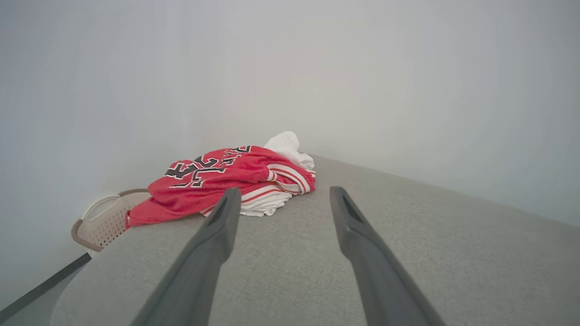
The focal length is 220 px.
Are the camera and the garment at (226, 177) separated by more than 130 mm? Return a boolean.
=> true
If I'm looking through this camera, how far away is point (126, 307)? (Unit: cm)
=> Depth: 22 cm.
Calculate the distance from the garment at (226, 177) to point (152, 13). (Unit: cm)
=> The distance is about 63 cm.
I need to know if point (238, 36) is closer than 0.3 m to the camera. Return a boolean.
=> false
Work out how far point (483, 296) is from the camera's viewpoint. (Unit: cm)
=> Approximately 23 cm.
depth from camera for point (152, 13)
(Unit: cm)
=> Roughly 63 cm.
